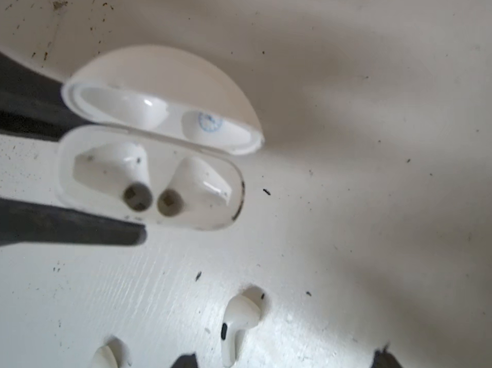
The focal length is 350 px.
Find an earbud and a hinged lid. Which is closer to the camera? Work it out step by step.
Earbud: at (242, 315), depth ~ 15.7 cm
Hinged lid: at (153, 89), depth ~ 7.9 cm
Depths: 7.9 < 15.7
Closer to the camera: hinged lid
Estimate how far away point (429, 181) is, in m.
0.151
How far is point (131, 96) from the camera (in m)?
0.079
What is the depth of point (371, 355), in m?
0.151
